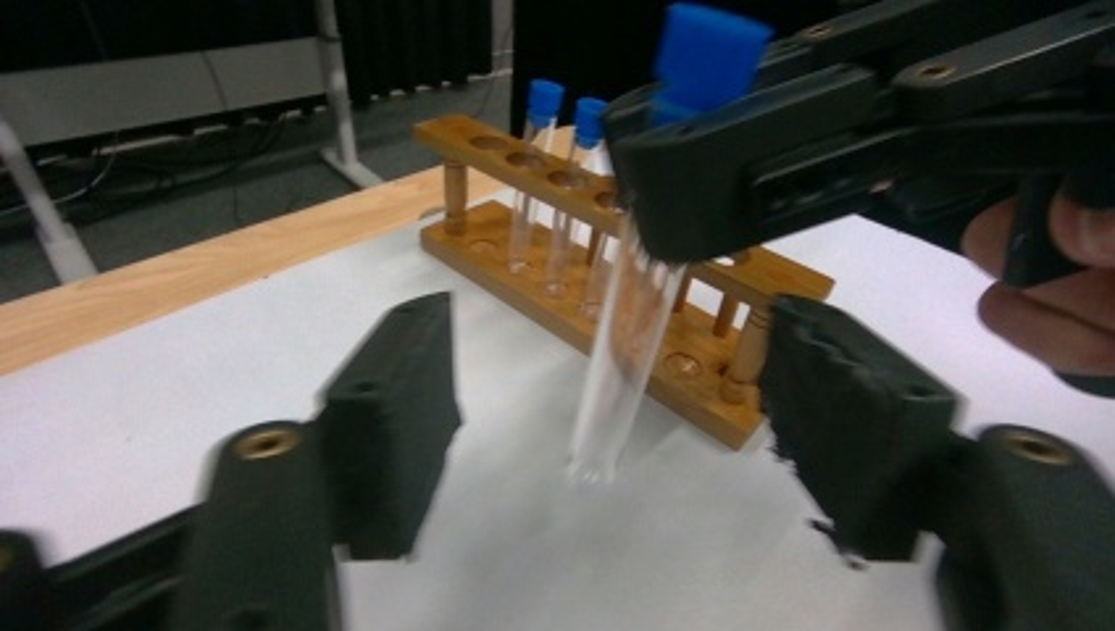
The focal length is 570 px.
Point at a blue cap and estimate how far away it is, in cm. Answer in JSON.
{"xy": [713, 43], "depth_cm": 8.6}
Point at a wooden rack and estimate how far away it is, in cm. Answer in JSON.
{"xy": [711, 356], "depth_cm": 30.4}
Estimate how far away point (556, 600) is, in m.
0.212
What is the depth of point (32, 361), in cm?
30.6
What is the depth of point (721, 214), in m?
0.092
